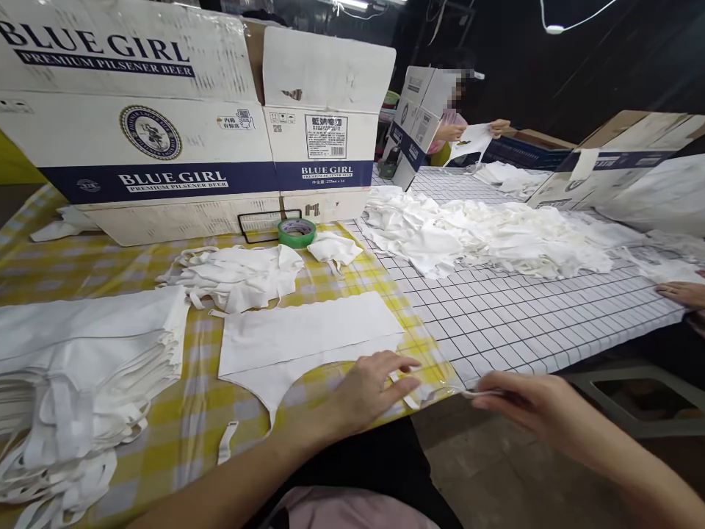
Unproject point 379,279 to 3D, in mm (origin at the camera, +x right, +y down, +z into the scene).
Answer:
(63, 47, 561)

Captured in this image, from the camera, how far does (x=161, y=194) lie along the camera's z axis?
0.449m

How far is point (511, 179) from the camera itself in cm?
120.9

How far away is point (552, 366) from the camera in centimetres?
47.4

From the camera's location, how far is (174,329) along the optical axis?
1.130 feet

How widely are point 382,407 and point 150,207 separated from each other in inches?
23.86

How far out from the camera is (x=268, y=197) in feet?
1.757

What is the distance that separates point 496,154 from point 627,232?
1443mm

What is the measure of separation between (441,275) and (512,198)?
89.1cm

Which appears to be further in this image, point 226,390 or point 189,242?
point 189,242

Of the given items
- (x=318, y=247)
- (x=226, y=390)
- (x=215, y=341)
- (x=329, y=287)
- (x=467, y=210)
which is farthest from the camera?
(x=467, y=210)

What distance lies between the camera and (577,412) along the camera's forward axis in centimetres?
20.3

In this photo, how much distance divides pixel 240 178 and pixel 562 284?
3.024 feet

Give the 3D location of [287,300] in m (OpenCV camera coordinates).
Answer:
(-0.132, 0.098, 0.476)

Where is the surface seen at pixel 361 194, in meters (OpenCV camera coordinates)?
(0.025, -0.257, 0.630)

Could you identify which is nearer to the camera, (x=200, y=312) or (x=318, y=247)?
(x=200, y=312)

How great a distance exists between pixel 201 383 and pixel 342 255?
0.402 meters

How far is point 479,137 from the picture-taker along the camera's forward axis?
109.6 centimetres

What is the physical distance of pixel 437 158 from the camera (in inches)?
83.09

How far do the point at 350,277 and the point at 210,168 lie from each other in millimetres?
415

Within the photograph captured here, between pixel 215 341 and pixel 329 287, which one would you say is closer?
pixel 215 341

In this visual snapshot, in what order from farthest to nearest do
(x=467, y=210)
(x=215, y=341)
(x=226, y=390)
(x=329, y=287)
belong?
1. (x=467, y=210)
2. (x=329, y=287)
3. (x=215, y=341)
4. (x=226, y=390)

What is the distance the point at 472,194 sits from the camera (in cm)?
110.6
